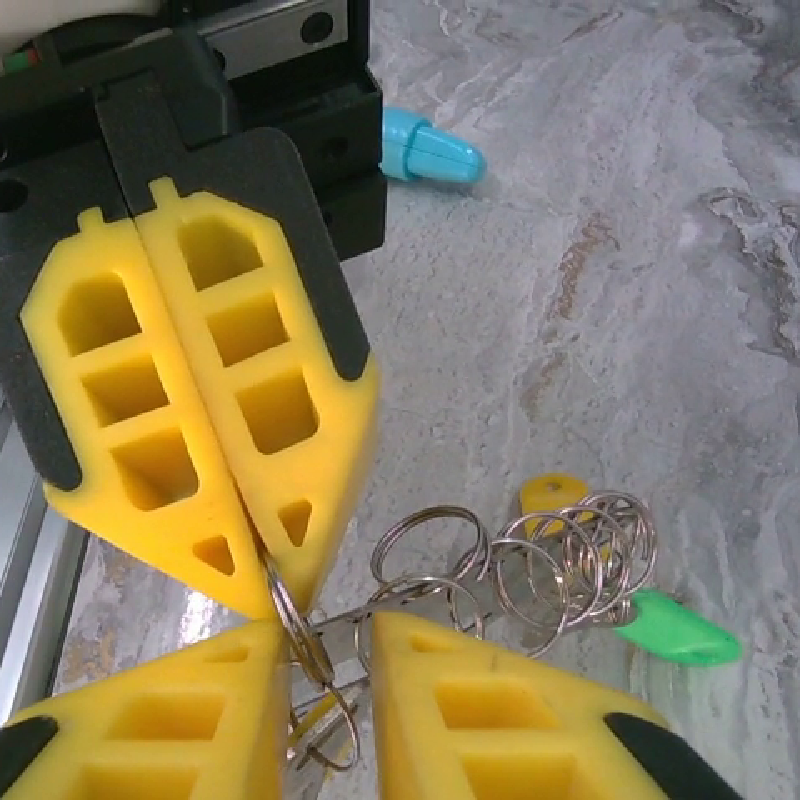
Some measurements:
Along its longest axis, the green tag at (672, 632) measures 28 mm.
A grasp on the green tag at (672, 632) requires a jaw opening of about 14 mm.
